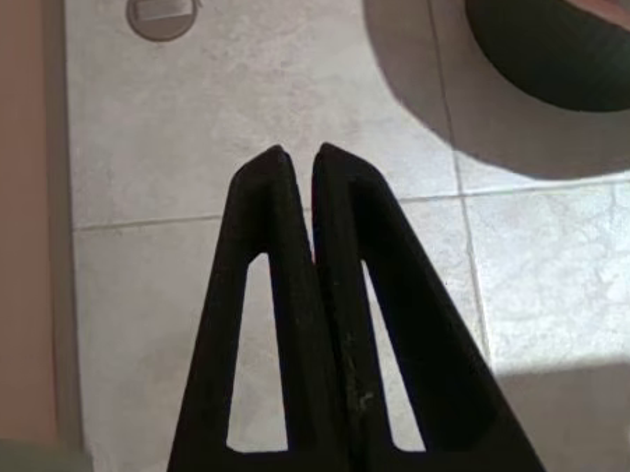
Could you check which is nearer to the camera, the surface at (17, 59) or the surface at (619, 182)?
Answer: The surface at (17, 59).
Say the depth of the small round black plastic bin located at (559, 32).
Answer: 66.9 cm.
Checking: how far is the surface at (514, 7) from my camera right now?
Answer: 68.4 cm.
